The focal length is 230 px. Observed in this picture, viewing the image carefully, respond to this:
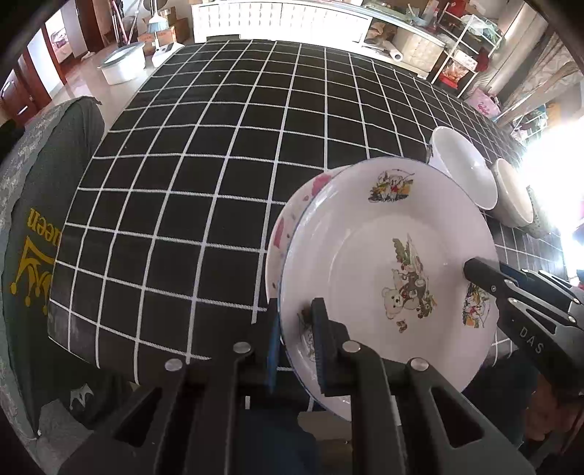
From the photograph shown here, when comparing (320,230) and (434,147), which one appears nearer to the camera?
(320,230)

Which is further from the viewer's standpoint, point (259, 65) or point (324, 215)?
point (259, 65)

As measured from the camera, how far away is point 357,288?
0.458 feet

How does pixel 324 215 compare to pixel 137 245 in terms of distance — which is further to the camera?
pixel 137 245

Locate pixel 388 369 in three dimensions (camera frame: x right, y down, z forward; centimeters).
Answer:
(3.4, 4.5, 6.7)

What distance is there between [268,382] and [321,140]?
0.240 metres

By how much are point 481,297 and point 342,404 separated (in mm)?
142

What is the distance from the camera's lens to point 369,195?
0.140m

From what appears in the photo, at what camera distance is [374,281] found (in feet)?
0.468

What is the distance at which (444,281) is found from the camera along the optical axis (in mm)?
149

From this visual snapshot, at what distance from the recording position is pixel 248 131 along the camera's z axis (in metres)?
0.225

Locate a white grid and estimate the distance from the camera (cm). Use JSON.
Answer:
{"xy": [219, 183], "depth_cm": 20.0}

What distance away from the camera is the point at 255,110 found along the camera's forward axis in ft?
0.778

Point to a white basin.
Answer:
(124,65)

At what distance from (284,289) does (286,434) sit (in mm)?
138

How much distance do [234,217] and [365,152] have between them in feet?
0.548

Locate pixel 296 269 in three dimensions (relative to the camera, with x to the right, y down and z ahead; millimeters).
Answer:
(1, 13, 116)

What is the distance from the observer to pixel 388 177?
138 mm

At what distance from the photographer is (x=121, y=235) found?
169mm
